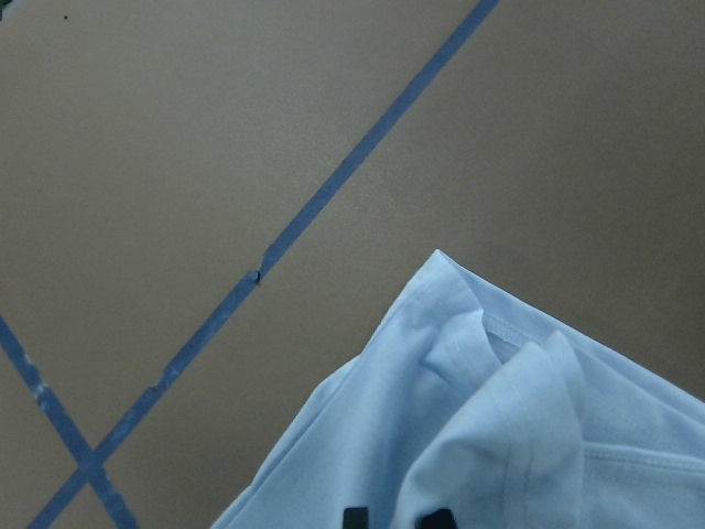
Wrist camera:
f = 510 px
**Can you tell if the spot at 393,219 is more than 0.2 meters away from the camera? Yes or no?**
yes

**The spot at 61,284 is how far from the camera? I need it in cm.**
~31.0 centimeters

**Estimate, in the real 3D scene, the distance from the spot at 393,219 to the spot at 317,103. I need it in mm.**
~96 millimeters

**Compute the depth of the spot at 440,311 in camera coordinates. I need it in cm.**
~22.1 centimeters

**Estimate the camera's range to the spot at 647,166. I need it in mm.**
~227 millimeters

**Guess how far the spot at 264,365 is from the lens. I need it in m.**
~0.247 meters

